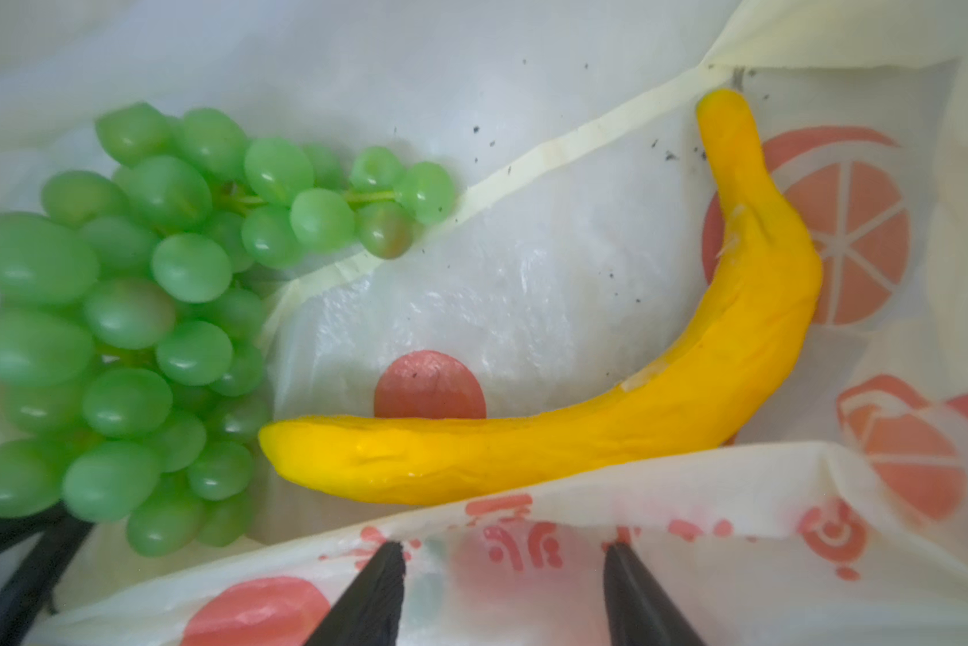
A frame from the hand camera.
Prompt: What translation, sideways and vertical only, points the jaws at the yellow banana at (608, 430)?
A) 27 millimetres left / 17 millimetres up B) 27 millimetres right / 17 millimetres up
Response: B

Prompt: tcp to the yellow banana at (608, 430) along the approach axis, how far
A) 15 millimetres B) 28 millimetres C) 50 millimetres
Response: B

